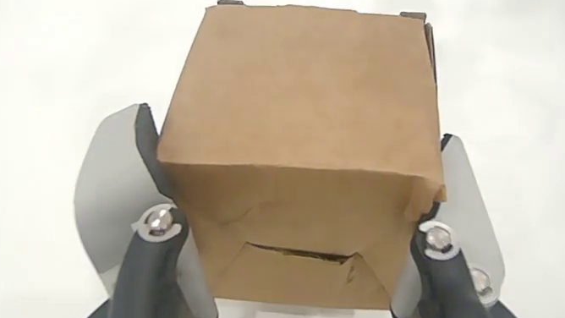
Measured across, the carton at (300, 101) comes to 7.2 centimeters.
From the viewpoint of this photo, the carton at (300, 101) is 11.5 centimeters away.
